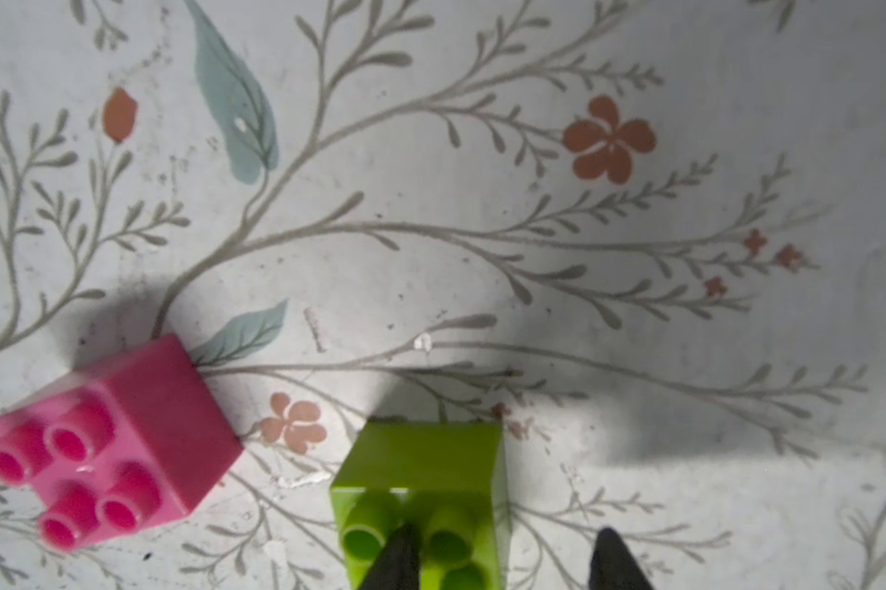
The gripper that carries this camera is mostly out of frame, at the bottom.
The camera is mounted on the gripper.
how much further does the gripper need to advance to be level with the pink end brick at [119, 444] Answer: 0.9 centimeters.
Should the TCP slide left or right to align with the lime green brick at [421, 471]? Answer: Left.
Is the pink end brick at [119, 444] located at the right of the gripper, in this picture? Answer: No.
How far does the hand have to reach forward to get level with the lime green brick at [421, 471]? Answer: 0.8 centimeters.
